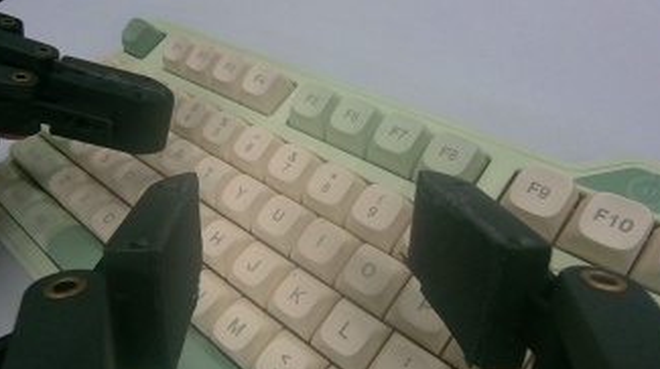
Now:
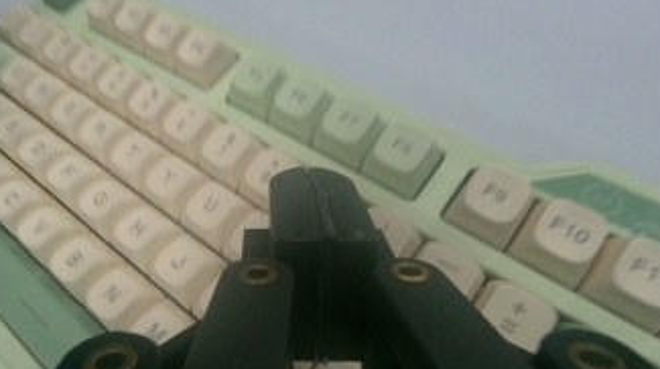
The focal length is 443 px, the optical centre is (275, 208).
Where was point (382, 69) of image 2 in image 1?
[429, 86]
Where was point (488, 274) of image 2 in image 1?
hidden
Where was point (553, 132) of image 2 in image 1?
[603, 132]
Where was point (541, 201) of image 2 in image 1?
[586, 196]
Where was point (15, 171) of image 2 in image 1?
[110, 196]
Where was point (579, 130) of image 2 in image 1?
[631, 128]
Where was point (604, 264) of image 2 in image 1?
[652, 251]
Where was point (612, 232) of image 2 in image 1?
[658, 220]
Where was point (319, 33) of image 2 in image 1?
[367, 57]
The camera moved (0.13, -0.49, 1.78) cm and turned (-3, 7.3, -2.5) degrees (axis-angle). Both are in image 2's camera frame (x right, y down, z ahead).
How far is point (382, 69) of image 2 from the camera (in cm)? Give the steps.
In image 1: (429, 86)
Lens distortion: small
With the camera's turn undone = (429, 86) rotated by (3, -7.3, 2.5) degrees = (375, 71)
Shift in x = 375 − 382 = -7 px, too small to triangulate
Depth by eye ≈ 19.8 cm
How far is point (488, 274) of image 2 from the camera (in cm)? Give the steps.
In image 1: hidden, so can't triangulate
Depth by eye ≈ 11.4 cm
